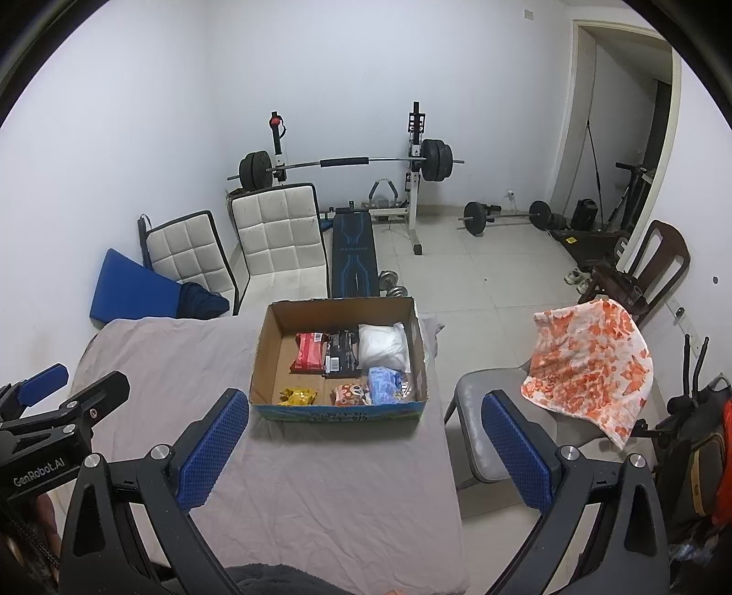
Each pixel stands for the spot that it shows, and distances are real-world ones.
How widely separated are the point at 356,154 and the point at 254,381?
1.93 m

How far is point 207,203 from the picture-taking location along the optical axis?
63.97 inches

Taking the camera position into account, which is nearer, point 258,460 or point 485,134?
point 258,460

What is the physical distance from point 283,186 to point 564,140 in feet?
7.93

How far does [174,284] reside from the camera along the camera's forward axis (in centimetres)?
112.3

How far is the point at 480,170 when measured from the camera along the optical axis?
6.779ft

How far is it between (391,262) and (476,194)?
1086mm

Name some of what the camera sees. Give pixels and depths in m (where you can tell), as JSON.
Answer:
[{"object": "orange-and-white towel", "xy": [590, 366], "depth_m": 0.674}, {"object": "black pack", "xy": [342, 354], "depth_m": 0.668}, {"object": "grey sheet-covered table", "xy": [174, 356], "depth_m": 0.674}, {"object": "orange packet", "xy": [352, 394], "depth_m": 0.565}, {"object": "white bag", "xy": [384, 347], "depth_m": 0.632}, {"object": "dark wooden chair", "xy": [641, 270]}]

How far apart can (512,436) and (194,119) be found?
2061mm

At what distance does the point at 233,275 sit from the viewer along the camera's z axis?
130.5cm

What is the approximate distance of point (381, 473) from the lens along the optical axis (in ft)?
1.60

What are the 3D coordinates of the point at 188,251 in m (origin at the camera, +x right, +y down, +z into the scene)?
(-0.837, -0.264, 1.129)

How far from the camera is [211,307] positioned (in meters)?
1.17

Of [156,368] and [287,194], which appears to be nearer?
[156,368]

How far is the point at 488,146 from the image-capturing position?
1.90m

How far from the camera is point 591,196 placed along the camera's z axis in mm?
2090

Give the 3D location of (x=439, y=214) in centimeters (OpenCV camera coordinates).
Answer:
(66.1, -83.3, 240.4)

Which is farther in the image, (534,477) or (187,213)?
(187,213)
